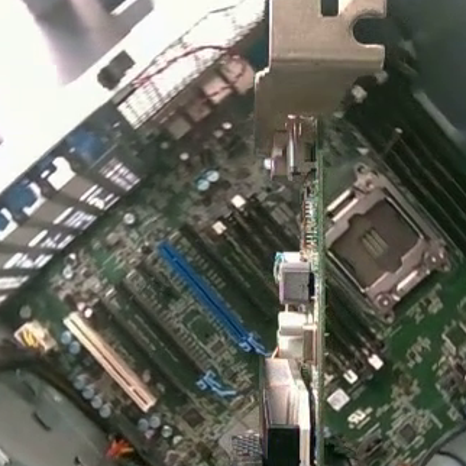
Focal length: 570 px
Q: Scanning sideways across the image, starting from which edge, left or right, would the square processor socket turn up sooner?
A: right
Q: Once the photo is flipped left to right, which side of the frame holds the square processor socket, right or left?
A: left
